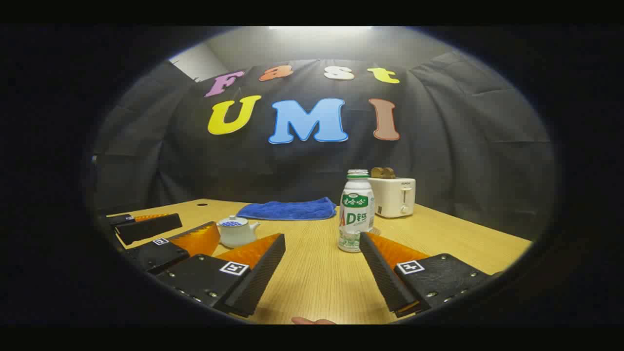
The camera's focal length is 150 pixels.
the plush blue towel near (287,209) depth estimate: 0.488 m.
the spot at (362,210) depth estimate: 0.236 m.
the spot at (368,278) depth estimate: 0.162 m.
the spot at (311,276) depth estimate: 0.179 m.
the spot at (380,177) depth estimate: 0.485 m.
